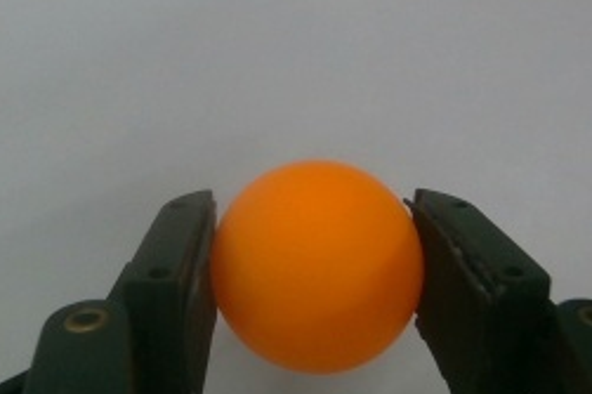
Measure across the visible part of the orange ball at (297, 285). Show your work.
True span ≈ 3.5 cm
Edges: (243, 340), (390, 193)
Span in the image = sqrt((390 - 243)^2 + (340 - 193)^2) = 208 px
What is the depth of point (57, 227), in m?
0.152
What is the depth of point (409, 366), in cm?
14.6
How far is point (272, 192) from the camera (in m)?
0.078
